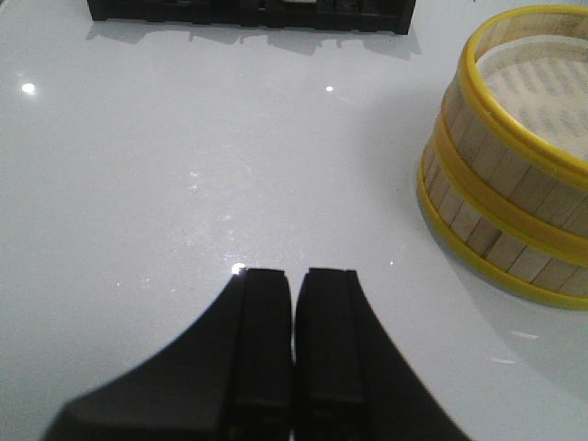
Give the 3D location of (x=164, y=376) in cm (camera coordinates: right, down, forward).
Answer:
(-2.1, 2.8, 7.3)

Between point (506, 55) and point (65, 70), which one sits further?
point (65, 70)

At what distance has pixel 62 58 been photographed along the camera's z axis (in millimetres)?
518

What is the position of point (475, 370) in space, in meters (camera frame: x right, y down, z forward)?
(0.124, 0.117, 0.312)

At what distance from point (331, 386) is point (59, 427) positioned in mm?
40

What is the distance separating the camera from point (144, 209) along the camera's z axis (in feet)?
1.266

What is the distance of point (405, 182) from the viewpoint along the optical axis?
423 millimetres

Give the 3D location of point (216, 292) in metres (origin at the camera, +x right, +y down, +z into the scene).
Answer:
(-0.059, 0.070, 0.339)

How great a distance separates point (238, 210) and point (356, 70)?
0.822 feet

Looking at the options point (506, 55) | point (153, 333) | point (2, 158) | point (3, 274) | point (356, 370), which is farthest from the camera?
point (2, 158)

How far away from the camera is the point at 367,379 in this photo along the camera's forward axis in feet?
0.253

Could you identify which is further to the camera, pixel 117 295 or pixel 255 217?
pixel 255 217

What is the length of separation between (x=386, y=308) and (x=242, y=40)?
38.3 centimetres

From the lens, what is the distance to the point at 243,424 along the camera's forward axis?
74 millimetres

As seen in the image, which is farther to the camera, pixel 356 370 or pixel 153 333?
pixel 153 333

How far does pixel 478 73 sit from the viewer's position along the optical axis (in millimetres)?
316

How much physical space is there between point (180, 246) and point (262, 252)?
6.6 cm

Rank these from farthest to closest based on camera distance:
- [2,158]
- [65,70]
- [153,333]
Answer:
[65,70], [2,158], [153,333]

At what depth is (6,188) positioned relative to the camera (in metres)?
0.392

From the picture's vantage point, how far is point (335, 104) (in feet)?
1.615

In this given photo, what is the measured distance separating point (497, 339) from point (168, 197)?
11.21 inches

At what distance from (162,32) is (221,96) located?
0.482 ft

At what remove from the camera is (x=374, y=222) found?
1.281 ft
